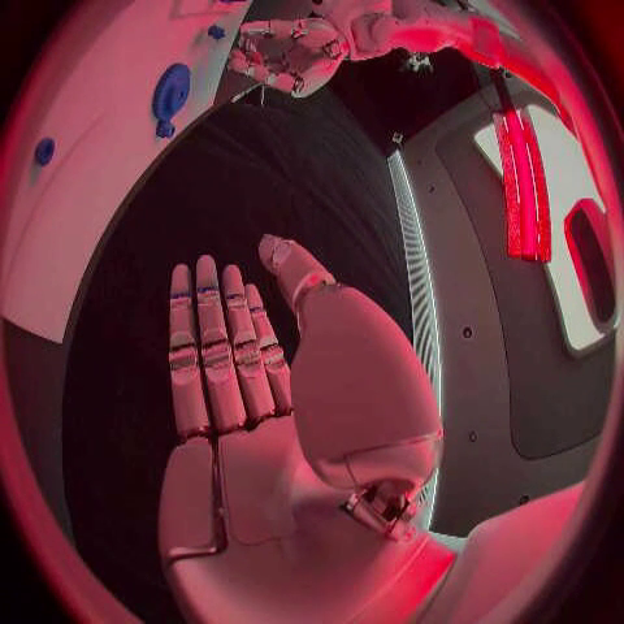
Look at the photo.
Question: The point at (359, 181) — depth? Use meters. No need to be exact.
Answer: 1.36

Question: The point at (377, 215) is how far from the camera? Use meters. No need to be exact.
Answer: 1.45

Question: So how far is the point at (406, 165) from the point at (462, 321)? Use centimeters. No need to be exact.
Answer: 185

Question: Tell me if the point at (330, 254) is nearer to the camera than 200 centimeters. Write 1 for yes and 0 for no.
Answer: 1

